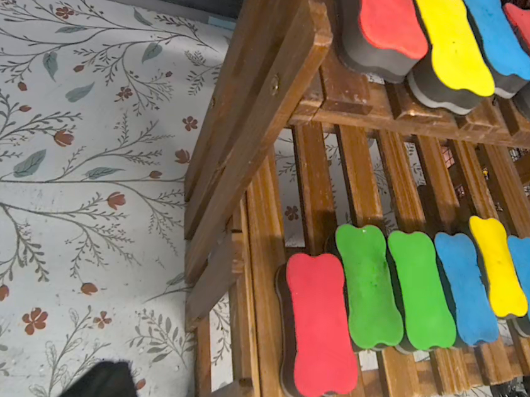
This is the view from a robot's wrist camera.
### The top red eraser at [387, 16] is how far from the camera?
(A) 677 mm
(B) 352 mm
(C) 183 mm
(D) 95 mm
(C)

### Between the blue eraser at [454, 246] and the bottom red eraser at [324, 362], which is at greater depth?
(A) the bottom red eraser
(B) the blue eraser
(B)

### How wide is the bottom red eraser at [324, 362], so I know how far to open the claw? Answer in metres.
0.031 m

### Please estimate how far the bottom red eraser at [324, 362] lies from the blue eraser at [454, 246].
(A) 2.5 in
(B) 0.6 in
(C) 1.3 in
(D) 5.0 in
(D)

